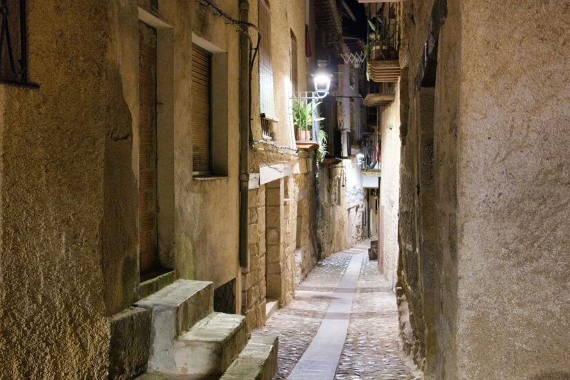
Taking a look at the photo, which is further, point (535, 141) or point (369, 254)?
point (369, 254)

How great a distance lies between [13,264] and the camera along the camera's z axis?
3425mm

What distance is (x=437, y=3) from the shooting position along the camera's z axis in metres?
3.18

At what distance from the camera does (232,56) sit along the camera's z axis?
7736mm

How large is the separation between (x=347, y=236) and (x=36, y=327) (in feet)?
73.2

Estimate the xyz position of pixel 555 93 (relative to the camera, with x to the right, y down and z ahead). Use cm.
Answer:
(100, -36, 226)

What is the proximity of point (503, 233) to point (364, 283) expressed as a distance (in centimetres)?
1247

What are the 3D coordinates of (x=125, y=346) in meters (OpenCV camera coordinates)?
(-1.13, 1.11, 4.35)

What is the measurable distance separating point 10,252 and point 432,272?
2.92 m

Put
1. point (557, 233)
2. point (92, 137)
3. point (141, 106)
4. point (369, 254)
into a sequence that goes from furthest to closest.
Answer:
1. point (369, 254)
2. point (141, 106)
3. point (92, 137)
4. point (557, 233)

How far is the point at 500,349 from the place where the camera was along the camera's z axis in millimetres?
2289

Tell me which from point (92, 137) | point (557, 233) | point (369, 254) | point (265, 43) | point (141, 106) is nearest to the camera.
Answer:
point (557, 233)

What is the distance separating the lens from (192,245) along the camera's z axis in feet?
20.4

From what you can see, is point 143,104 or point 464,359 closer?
point 464,359

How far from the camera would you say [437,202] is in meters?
3.31

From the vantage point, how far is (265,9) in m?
9.84

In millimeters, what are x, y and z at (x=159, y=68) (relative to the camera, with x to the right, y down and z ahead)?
(-1169, -1128, 5759)

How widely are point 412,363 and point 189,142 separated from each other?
10.3 ft

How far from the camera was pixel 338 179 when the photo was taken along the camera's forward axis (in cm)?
2247

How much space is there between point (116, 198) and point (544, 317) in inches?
117

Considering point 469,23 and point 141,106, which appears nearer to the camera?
point 469,23

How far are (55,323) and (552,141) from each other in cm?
294

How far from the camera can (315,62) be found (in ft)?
65.2
